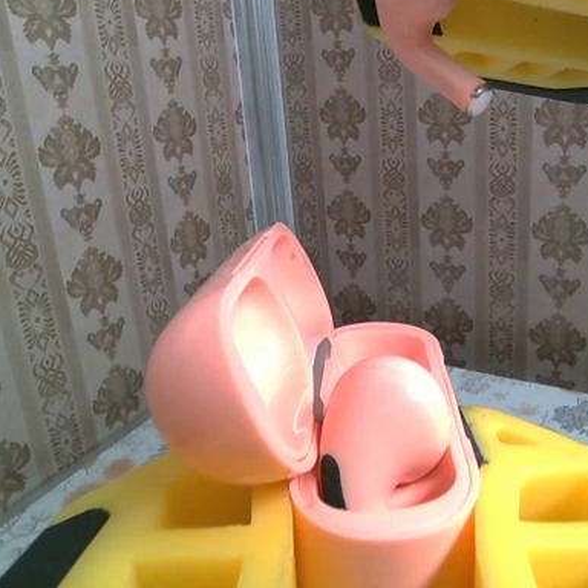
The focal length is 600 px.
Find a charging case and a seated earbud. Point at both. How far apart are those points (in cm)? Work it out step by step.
Charging case: pixel (380, 525), depth ≈ 5.7 cm
Seated earbud: pixel (389, 427), depth ≈ 6.4 cm
Gap in the image plane ≈ 0.7 cm
Depth gap = 6.4 − 5.7 = 0.7 cm
Straight-line distance = √(gap in the image plane² + depth gap²) = √(0.7² + 0.7²) = 1.0 cm
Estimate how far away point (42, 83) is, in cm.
54.8
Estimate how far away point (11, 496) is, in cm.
55.3
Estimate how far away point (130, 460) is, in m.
0.582
